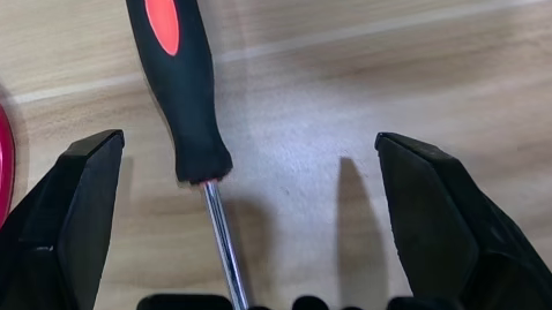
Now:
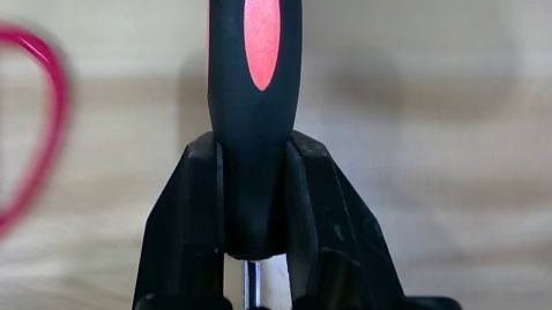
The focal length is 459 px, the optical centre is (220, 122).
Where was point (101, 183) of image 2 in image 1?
hidden
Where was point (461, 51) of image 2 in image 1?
[443, 4]
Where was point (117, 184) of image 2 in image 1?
hidden
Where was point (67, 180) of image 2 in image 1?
hidden
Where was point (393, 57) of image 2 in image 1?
[364, 26]
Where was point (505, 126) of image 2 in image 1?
[505, 84]
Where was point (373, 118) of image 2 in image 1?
[351, 101]
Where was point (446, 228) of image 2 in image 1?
hidden
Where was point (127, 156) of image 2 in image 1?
hidden
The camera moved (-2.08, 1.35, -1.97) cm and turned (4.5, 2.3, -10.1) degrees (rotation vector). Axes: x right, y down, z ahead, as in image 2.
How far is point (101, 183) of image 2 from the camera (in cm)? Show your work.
In image 1: hidden, so can't triangulate
Estimated depth ≈ 16.3 cm
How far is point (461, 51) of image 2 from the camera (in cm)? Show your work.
In image 1: (443, 4)
Lens distortion: small
With the camera's turn undone = (443, 4) rotated by (-4.5, -2.3, 10.1) degrees = (431, 81)
Parallax in x = 431 − 461 = -30 px
Pixels from centre = 431 − 220 = 211 px
Depth = (focal length × move right − pixels from centre × move ahead) / parallax = (459 × (-2.08) − 211 × (-1.97)) / (-30) = (-954.72 − (-415.67)) / (-30) = -539.05 / (-30) = 18.0 cm
